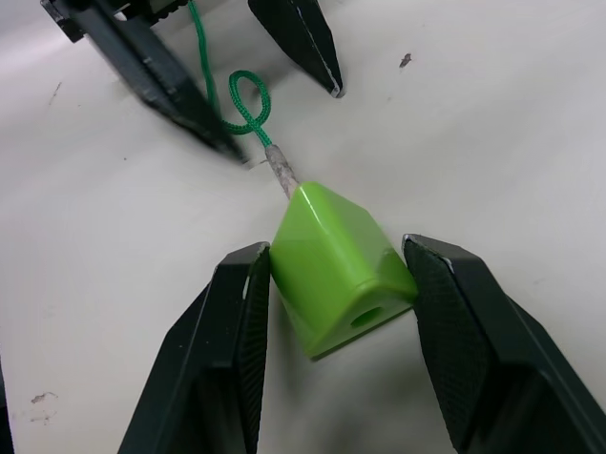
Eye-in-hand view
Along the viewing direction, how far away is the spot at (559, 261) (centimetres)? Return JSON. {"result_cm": 9.3}
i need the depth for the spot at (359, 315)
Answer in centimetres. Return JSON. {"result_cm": 7.9}
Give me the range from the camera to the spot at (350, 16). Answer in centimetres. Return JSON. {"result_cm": 14.9}
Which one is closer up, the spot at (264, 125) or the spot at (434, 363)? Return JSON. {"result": "spot at (434, 363)"}
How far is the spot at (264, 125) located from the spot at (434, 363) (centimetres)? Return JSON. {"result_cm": 9.3}
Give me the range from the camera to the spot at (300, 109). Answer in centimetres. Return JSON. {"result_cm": 13.2}
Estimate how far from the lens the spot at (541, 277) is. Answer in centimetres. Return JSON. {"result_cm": 9.2}
